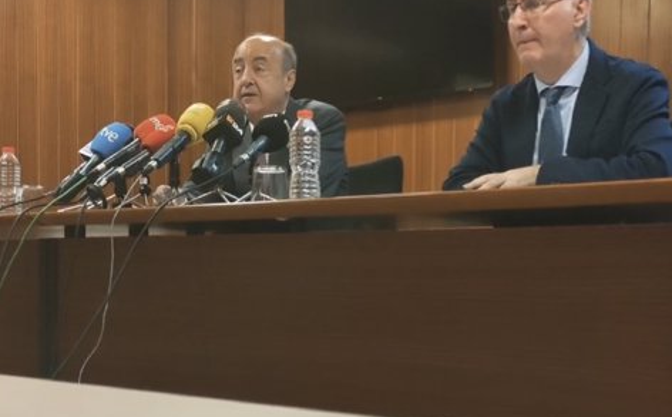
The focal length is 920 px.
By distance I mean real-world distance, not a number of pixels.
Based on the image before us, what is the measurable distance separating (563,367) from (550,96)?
1.09 meters

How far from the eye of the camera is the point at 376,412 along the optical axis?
137 cm

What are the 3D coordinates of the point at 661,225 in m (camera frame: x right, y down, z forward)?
(0.40, 0.02, 1.15)

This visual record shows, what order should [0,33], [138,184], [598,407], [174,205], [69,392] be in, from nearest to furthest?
[69,392] → [598,407] → [174,205] → [138,184] → [0,33]

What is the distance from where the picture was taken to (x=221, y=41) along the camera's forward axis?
4.96 metres

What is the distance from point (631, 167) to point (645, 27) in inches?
83.0

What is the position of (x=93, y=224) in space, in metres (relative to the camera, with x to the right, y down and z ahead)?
(-0.45, 0.03, 1.68)

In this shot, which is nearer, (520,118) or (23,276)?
(23,276)

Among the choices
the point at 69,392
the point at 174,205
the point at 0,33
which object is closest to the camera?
the point at 69,392

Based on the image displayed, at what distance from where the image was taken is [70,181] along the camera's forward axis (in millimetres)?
1710

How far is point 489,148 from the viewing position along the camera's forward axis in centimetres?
225

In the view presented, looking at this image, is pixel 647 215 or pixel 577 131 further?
pixel 577 131

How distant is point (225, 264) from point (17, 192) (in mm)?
1372

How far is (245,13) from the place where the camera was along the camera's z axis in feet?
16.6

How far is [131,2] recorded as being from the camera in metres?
4.75

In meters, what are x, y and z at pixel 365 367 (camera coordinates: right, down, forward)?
(0.04, 0.24, 1.39)

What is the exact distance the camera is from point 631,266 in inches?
45.8

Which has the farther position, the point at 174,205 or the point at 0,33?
the point at 0,33

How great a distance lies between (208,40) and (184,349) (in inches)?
139

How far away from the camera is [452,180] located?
2181 mm

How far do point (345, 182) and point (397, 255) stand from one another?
1.19 m

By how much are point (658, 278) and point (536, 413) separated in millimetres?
241

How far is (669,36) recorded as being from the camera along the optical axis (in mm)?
3709
